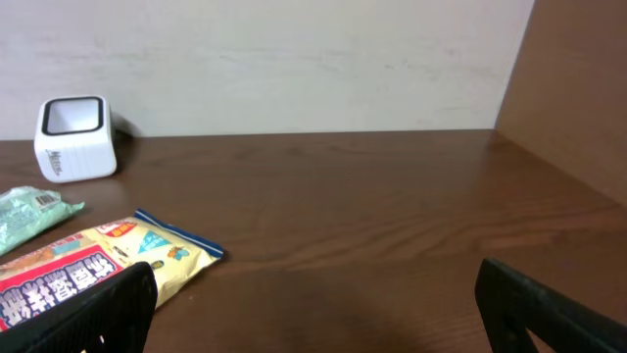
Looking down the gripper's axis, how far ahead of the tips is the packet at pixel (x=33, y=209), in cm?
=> 22.3 cm ahead.
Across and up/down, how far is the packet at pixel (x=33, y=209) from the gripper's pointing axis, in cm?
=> Move 30.4 cm to the left and 10.6 cm down.
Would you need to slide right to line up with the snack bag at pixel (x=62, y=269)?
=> No
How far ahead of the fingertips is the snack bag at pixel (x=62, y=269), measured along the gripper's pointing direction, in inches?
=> Approx. 5.1 in.
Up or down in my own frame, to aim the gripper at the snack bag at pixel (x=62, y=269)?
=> The gripper should go down.
